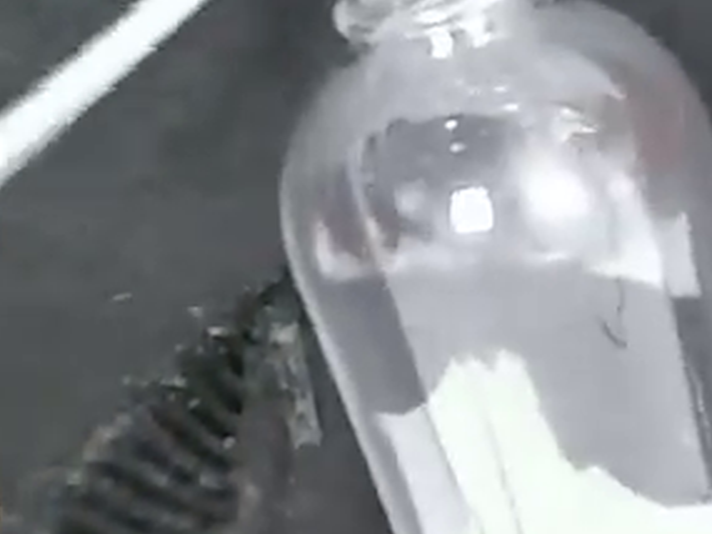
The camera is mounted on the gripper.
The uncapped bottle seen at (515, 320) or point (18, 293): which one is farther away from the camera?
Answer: My answer is point (18, 293).
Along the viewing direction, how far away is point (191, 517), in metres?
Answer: Close to 0.100 metres.
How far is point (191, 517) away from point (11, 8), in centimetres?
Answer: Roughly 5.6 centimetres in a straight line.
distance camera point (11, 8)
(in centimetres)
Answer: Maybe 11.9 centimetres.
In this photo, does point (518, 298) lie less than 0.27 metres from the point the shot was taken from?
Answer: yep
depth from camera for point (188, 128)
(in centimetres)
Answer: 12.5 centimetres or so.
